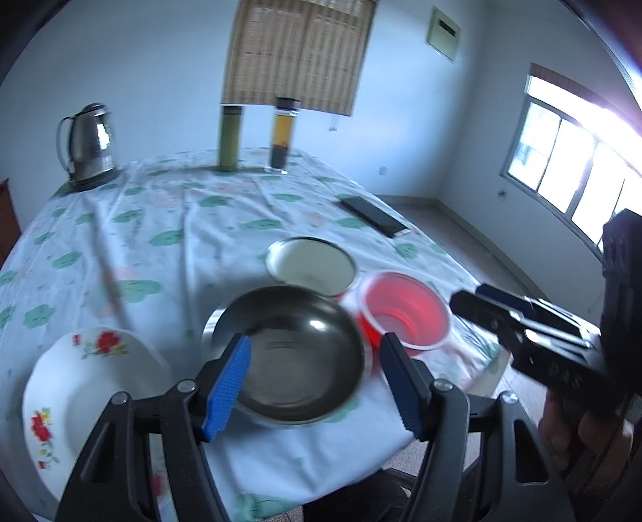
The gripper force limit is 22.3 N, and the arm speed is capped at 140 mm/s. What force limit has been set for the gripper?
22.3 N
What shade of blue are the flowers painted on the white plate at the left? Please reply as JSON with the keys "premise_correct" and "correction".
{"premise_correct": false, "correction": "The flowers on the white plate are red, not blue."}
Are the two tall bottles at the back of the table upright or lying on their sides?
Both are upright.
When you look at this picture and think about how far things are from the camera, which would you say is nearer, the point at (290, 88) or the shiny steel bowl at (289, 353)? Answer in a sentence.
The shiny steel bowl at (289, 353) is nearer.
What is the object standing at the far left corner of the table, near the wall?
It is a silver metal kettle with a black handle.
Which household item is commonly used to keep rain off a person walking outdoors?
An umbrella
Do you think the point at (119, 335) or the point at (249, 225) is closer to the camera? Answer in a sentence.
Pretty sure it's the point at (119, 335).
